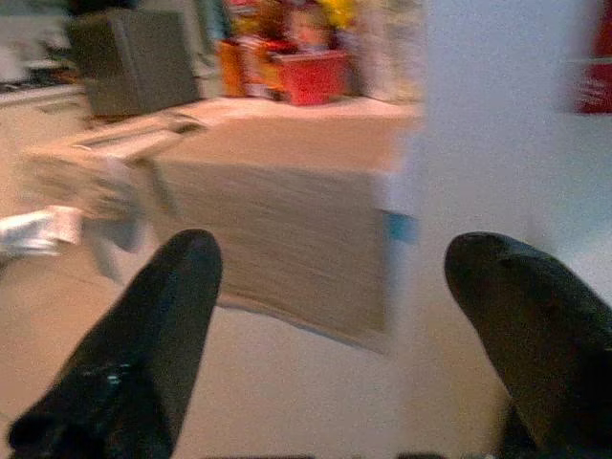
* **deeper object, the spot at pixel (509, 56) vs the spot at pixel (12, 236):** The spot at pixel (12, 236).
* **the spot at pixel (97, 191) camera depth:** 45.2 cm.
* **the spot at pixel (402, 355) observed depth:** 33.5 cm.
* **the spot at pixel (112, 208) vs the spot at pixel (533, 409) nearer:** The spot at pixel (533, 409).
* **the spot at pixel (370, 81) depth from viewpoint:** 58.2 cm.
